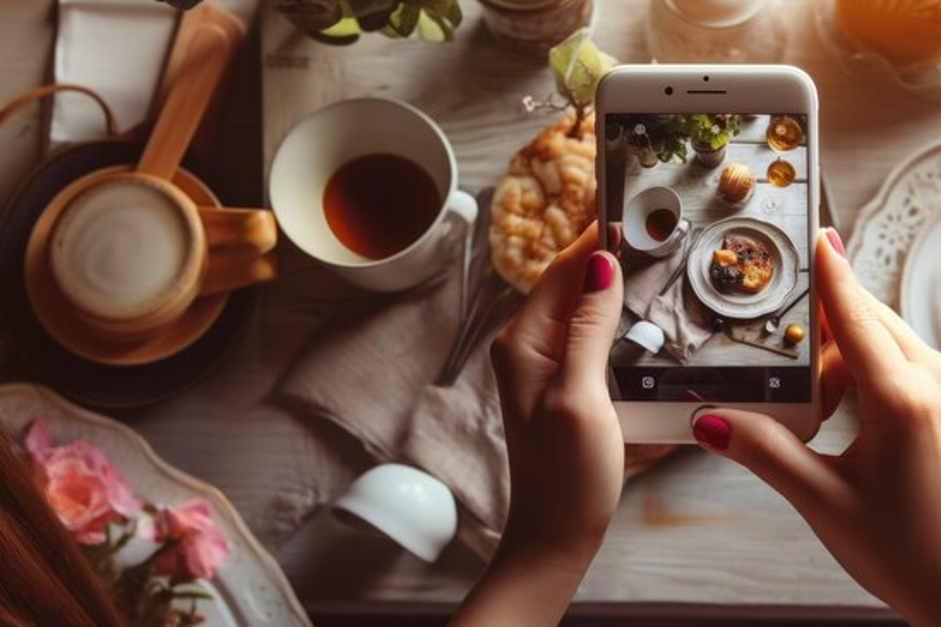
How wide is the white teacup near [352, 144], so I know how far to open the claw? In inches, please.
3.8 inches
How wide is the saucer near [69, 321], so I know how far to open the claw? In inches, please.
4.2 inches
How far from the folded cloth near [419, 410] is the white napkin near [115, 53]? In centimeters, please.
24.5 centimeters
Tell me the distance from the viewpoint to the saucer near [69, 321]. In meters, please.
0.795 meters
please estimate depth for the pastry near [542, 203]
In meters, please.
0.779 meters
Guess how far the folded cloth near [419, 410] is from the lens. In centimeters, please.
79.2 centimeters
